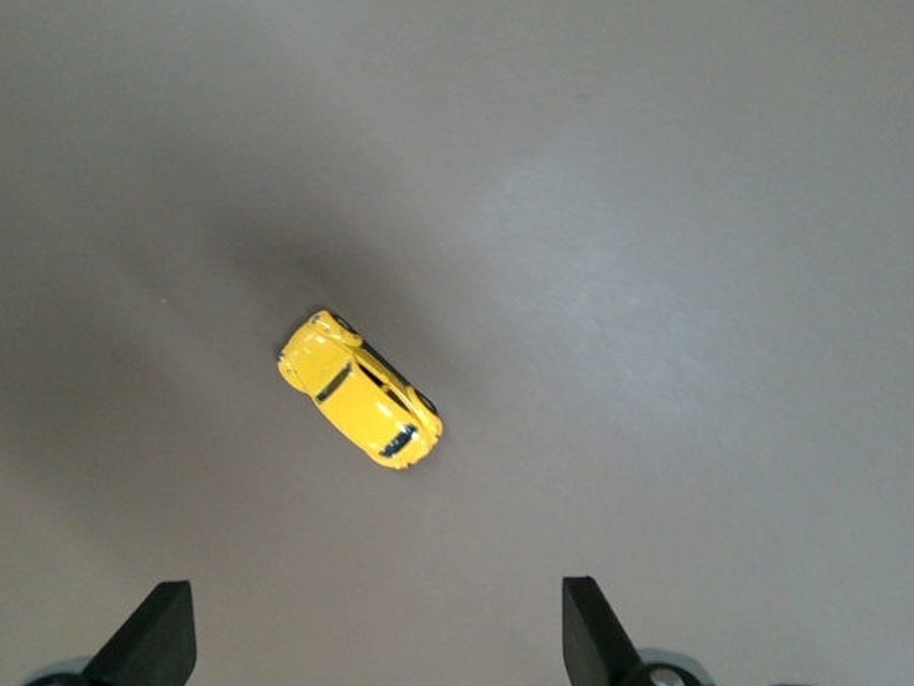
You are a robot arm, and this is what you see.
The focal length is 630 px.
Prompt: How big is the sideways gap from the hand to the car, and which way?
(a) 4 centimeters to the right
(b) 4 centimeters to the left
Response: (b) 4 centimeters to the left

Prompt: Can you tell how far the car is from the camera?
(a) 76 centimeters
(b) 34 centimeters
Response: (b) 34 centimeters

